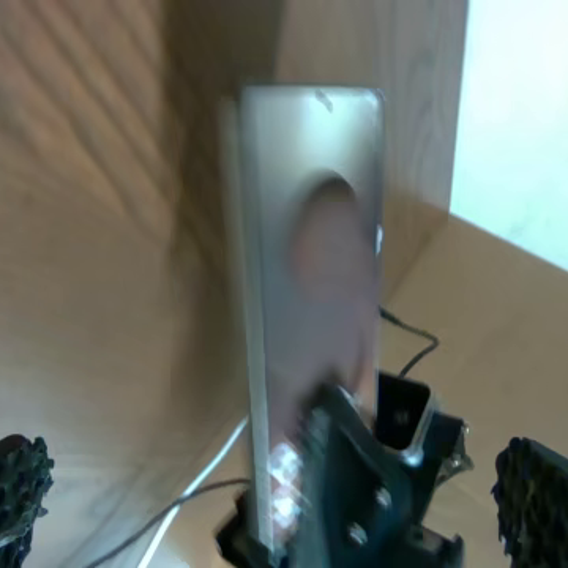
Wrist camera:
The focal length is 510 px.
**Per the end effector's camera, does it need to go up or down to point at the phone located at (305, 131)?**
Up.

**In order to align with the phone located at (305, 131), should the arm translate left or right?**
Right.

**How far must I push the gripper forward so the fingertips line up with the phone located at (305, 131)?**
0.115 m.

